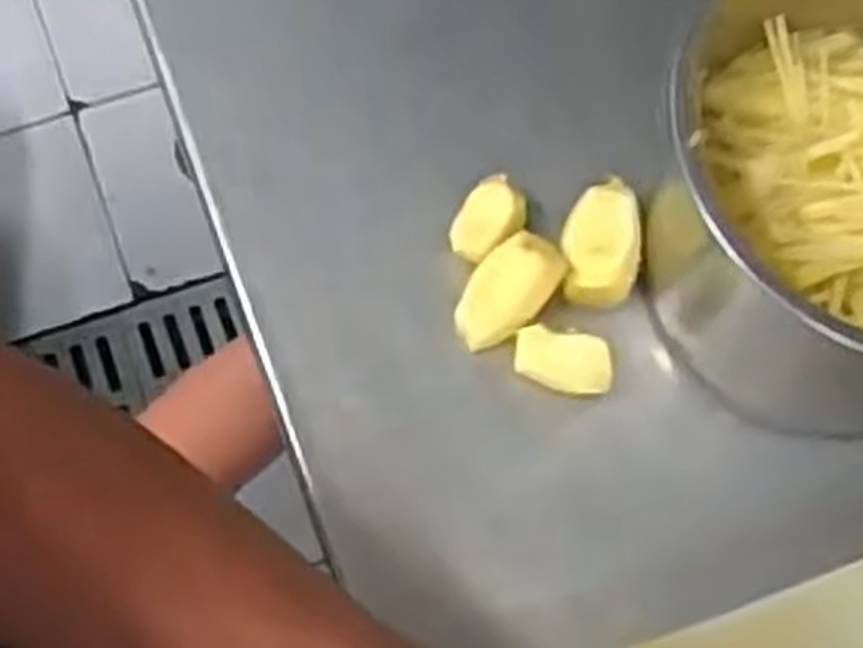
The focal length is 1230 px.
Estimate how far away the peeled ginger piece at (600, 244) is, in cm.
45.5
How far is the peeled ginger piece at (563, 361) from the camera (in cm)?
44.5
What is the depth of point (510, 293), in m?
0.433
